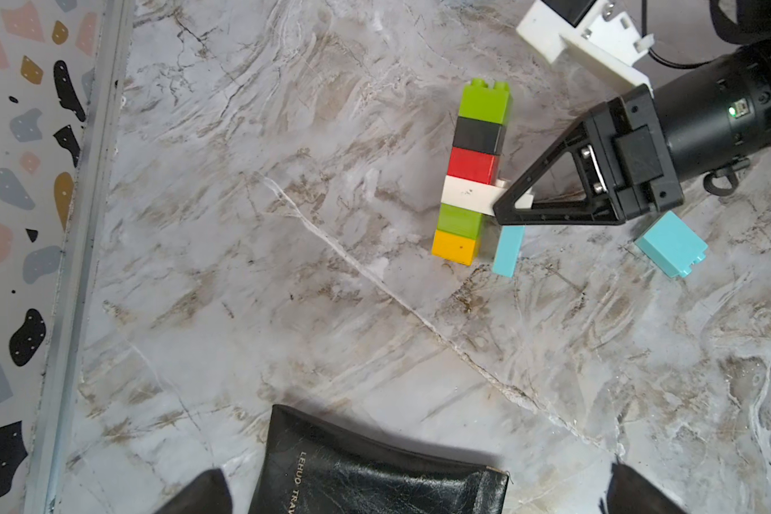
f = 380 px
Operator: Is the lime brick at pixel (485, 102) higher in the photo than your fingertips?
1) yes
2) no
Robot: 1
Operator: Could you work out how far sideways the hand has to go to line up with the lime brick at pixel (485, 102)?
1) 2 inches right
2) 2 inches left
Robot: 1
